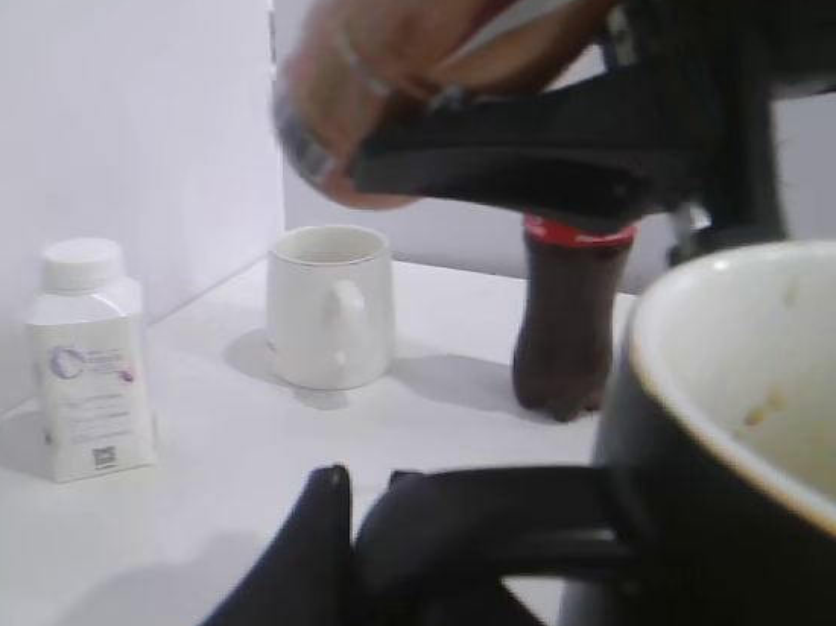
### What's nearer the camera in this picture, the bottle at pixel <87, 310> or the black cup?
the black cup

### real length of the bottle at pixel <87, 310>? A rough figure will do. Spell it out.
thirteen centimetres

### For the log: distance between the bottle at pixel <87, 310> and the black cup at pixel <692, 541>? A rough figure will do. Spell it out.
thirty-six centimetres

